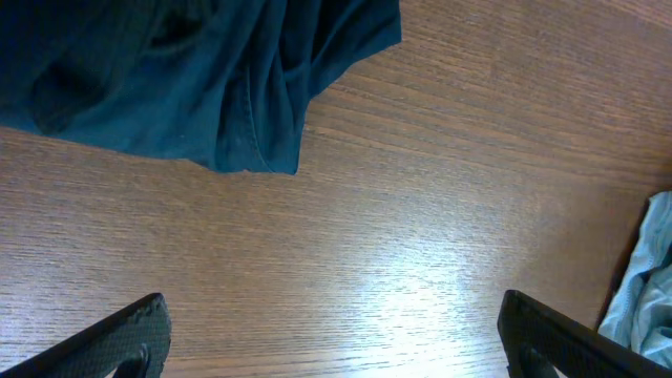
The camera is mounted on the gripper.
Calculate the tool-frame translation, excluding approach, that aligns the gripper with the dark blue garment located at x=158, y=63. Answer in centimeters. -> The gripper should go 6.2 cm left and 6.0 cm up.
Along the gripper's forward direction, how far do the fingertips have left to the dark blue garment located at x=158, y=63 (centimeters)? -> 5.4 cm more.
